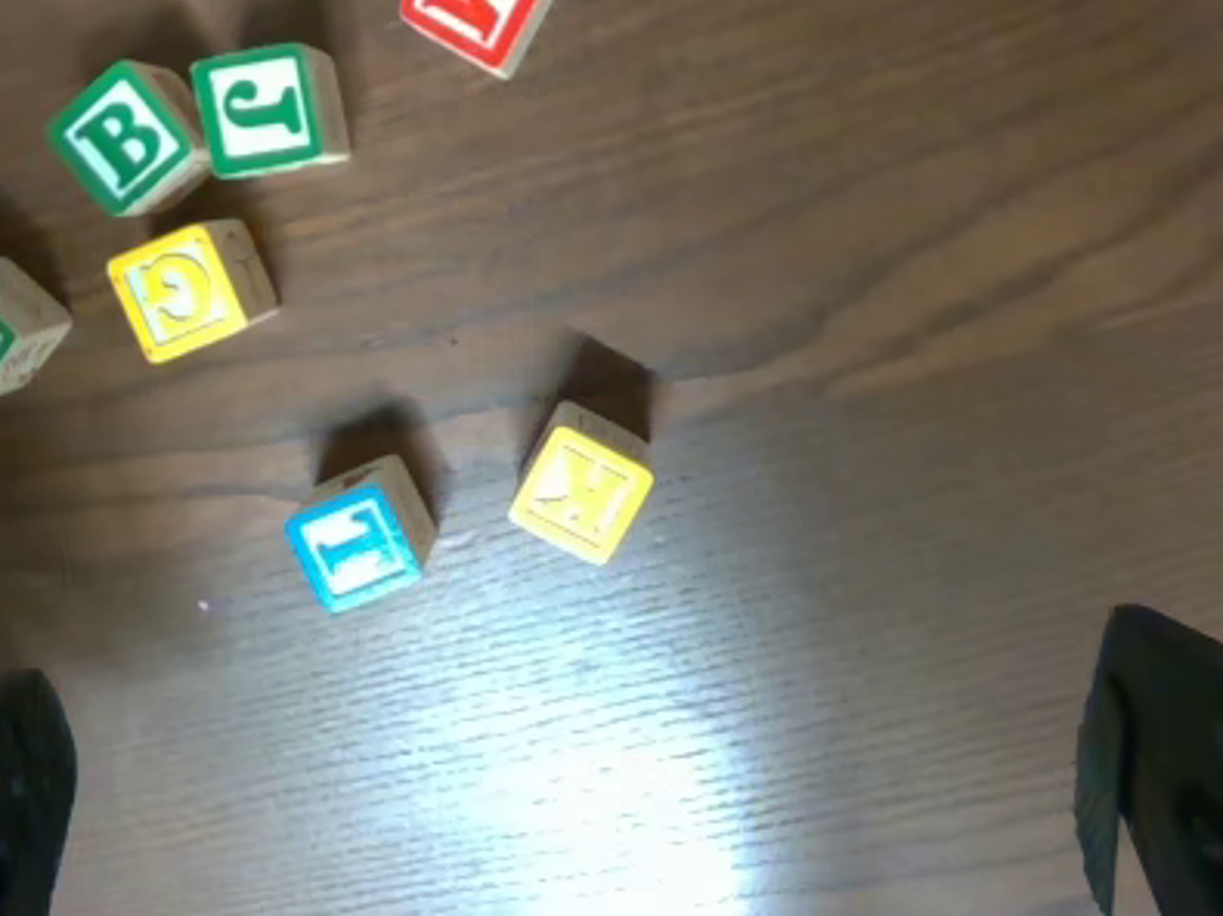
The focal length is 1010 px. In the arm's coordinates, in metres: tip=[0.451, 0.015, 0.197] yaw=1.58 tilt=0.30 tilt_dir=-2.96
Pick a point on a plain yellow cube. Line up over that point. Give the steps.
Plain yellow cube: pixel (589, 484)
Where the gripper would land: (586, 382)
Offset right in the picture ≈ 0.002 m
Offset up in the picture ≈ -0.023 m
Picture right, in the arm's axes = (cos(yaw), sin(yaw)) = (cos(1.58), sin(1.58)) = (-0.009, 1.000)
Picture up, in the arm's axes = (-sin(yaw), cos(yaw)) = (-1.000, -0.009)
Move = offset right * picture right + offset up * picture up = 0.002 * (-0.009, 1.000) + (-0.023) * (-1.000, -0.009) = (0.023, 0.002) m
New position = tip + move = (0.451, 0.015) + (0.023, 0.002) = (0.474, 0.017) m
Distance to move = sqrt(0.023^2 + 0.002^2) = 0.023 m
Lined up before the move (within 0.02 m)? 0.023 >= 0.02, so no
